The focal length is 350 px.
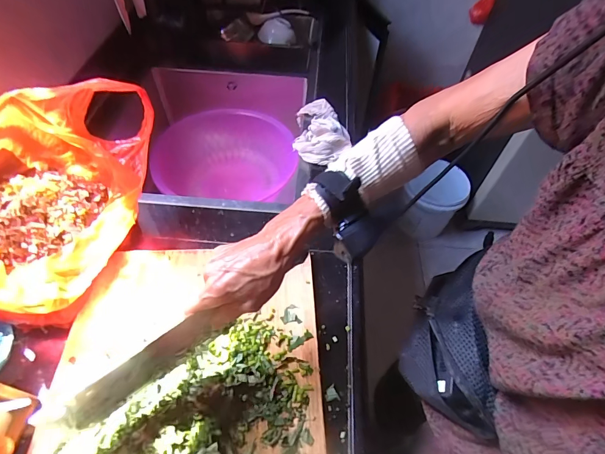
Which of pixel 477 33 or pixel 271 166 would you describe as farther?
pixel 477 33

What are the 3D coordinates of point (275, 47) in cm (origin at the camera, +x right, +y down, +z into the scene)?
(-7.8, -52.5, 102.6)

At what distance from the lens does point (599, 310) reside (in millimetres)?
218

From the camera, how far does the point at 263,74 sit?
91.1cm

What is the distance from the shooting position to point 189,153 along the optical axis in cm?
96.3

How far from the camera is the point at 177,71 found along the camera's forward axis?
90.3 centimetres

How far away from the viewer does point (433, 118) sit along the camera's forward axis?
34.8 centimetres

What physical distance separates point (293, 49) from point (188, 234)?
726 mm

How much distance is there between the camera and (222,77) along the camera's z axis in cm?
92.5

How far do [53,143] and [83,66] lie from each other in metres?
0.645

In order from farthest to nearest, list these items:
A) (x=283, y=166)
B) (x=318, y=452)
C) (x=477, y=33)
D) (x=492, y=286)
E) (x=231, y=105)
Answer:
(x=477, y=33) → (x=231, y=105) → (x=283, y=166) → (x=318, y=452) → (x=492, y=286)

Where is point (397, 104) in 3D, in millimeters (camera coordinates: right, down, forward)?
(433, -561, 1596)

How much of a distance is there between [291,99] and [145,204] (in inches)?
20.57

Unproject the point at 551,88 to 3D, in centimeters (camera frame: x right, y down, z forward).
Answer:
(18.0, -10.0, 25.3)

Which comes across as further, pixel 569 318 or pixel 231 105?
pixel 231 105

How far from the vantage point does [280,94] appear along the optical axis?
0.955m

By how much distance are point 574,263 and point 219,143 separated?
2.946 feet

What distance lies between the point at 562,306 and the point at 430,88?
5.571 feet

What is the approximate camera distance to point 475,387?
1.059ft

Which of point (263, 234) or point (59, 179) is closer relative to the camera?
point (263, 234)

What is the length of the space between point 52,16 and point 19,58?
182 mm

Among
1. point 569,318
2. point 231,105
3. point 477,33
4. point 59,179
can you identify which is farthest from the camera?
point 477,33

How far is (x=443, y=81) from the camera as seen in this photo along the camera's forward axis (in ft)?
5.744
